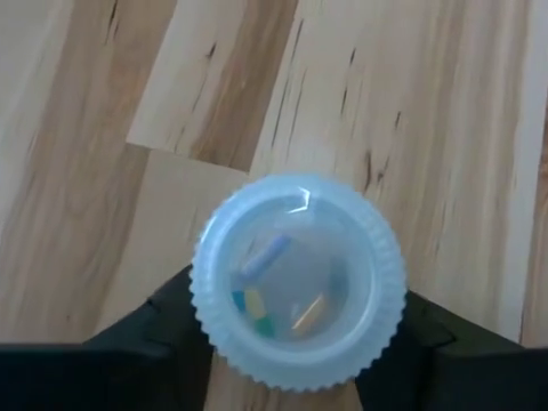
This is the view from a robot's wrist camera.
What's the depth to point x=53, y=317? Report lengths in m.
The distance between the lens and point x=53, y=317 is 0.112 meters.
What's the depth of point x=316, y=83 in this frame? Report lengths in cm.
The range from the camera to point x=316, y=83 is 13.3 centimeters.
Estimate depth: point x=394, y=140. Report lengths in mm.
From the lens, point x=394, y=140 is about 128 millimeters away.
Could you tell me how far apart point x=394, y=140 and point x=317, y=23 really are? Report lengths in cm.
Point x=394, y=140 and point x=317, y=23 are 5.3 centimeters apart.
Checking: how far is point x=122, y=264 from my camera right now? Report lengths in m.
Relative to the camera, point x=122, y=264 sits at a depth of 0.116 meters.
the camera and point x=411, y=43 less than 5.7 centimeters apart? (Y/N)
N
